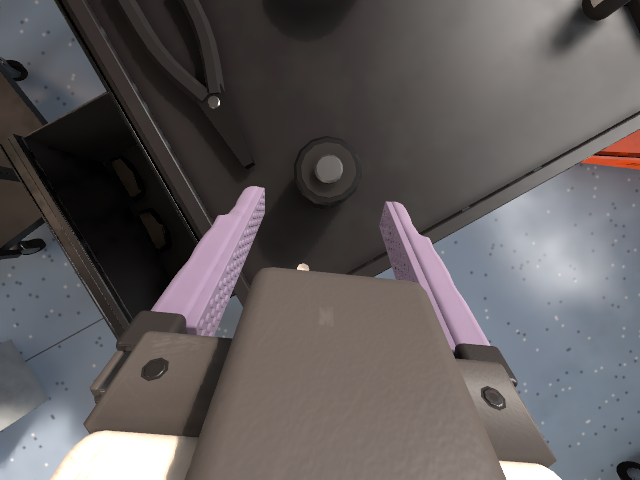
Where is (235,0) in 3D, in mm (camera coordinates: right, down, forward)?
(-69, -194, 231)

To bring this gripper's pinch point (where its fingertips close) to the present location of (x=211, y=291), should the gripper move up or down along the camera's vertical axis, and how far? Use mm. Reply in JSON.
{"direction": "down", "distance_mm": 35}

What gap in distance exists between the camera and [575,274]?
127.2 centimetres

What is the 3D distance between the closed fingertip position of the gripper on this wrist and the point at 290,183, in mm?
81

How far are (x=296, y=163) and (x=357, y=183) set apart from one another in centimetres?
4.4

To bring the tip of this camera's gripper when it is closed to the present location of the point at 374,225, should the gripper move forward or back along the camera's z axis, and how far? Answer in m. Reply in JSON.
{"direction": "forward", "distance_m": 0.075}

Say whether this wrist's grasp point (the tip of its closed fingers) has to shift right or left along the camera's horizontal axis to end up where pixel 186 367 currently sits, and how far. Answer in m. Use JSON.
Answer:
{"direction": "left", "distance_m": 0.029}

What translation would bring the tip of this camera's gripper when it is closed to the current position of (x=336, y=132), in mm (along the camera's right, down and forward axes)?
(12, -71, 71)

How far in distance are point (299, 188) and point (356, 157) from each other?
0.146ft

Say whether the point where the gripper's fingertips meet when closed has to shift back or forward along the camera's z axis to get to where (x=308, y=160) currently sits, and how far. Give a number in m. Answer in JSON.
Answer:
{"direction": "forward", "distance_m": 0.026}

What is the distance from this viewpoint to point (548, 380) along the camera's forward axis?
50.75 inches

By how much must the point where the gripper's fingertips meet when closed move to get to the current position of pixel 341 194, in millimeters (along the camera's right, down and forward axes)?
(12, -12, 28)

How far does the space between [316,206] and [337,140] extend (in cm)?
5.3

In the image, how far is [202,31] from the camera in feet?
0.718

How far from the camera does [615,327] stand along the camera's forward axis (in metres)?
1.289

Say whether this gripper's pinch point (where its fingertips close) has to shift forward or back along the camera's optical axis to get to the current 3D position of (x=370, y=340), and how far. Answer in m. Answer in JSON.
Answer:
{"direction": "back", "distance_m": 0.128}

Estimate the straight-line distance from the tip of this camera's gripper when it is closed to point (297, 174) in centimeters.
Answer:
4.1

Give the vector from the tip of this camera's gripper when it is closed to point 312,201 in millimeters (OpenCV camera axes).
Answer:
(-8, -7, 30)

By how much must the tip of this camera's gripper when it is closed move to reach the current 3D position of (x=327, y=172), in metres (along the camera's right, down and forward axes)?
(0.003, -0.025, 0.020)

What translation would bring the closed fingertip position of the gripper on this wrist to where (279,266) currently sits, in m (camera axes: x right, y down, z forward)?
(-0.037, 0.042, 0.074)
